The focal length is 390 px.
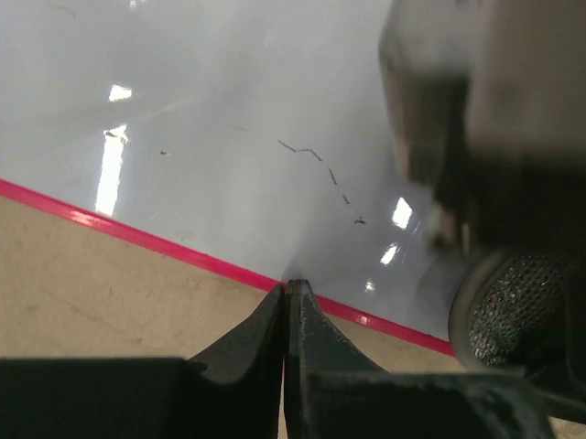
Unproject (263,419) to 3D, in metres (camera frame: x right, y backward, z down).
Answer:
(-0.005, -0.072, 0.037)

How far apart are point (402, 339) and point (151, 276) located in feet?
0.346

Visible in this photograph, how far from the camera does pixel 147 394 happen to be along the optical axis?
0.106 feet

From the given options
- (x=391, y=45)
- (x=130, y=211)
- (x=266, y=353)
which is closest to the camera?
(x=266, y=353)

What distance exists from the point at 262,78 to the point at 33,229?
9.9cm

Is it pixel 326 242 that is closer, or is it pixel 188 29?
pixel 188 29

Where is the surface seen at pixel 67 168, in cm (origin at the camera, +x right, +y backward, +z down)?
(-7.7, -13.7, -1.7)

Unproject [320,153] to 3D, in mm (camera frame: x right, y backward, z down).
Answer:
(9, -135, -23)

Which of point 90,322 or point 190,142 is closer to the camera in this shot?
point 190,142

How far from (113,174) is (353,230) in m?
0.087

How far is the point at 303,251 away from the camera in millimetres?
148

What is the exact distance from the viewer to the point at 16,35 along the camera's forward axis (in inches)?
4.85

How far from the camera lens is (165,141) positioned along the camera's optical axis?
13.4 centimetres

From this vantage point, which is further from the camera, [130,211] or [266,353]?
[130,211]

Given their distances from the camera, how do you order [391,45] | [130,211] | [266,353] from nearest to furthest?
[266,353] → [391,45] → [130,211]

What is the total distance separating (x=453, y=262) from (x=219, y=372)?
111 mm

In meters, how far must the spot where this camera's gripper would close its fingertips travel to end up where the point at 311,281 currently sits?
0.009

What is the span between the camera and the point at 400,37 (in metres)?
0.119

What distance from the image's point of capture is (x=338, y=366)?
7.4 cm

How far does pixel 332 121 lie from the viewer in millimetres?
131

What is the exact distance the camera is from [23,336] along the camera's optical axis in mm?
162

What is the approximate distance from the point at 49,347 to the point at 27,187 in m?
0.068

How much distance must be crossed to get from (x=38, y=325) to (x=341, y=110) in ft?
0.473

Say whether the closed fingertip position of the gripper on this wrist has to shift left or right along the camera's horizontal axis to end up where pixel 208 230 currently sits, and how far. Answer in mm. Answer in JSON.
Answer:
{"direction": "left", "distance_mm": 30}

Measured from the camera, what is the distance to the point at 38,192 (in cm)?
14.0

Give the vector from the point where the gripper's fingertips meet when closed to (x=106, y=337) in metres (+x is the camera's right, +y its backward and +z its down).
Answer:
(-0.075, -0.014, 0.022)

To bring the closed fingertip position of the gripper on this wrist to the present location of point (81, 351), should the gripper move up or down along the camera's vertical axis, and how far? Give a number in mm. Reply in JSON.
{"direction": "down", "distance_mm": 29}
